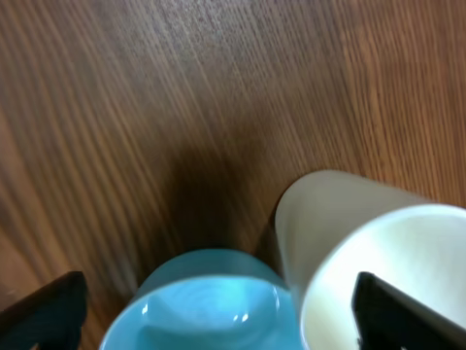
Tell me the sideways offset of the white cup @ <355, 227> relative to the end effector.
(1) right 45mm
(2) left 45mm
1
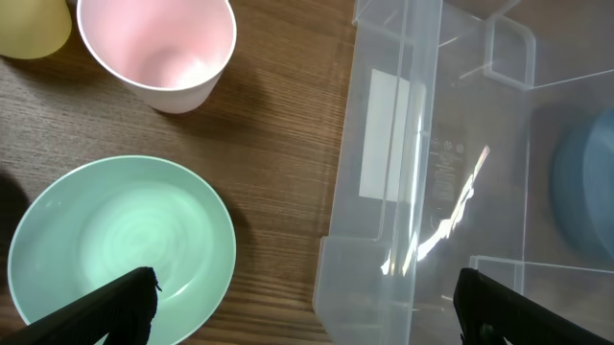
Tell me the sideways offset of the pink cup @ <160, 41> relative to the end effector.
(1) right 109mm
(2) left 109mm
2
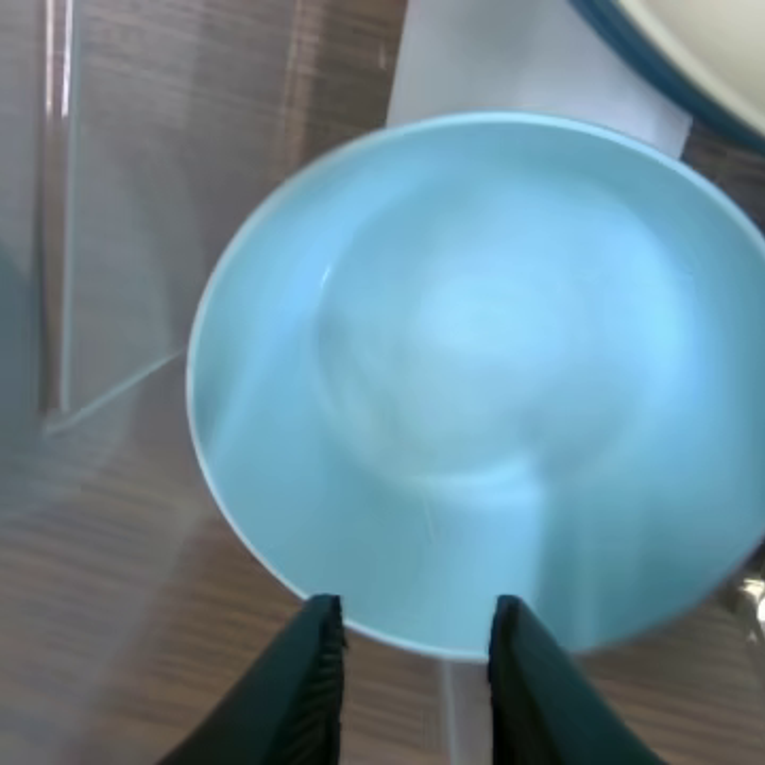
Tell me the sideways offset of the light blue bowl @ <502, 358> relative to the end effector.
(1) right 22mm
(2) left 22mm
1
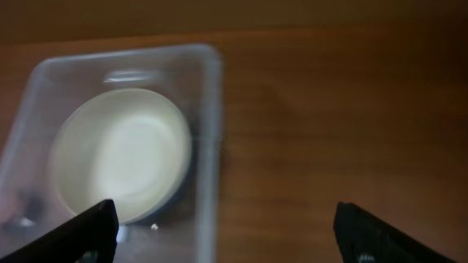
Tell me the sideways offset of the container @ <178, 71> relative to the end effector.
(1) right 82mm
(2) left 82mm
2
